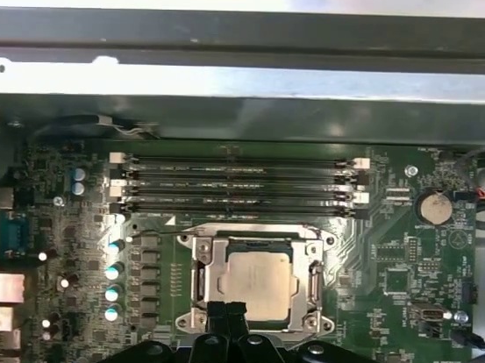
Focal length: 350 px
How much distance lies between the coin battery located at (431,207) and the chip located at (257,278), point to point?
Approx. 0.120 metres

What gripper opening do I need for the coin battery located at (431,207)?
Approx. 0.021 metres

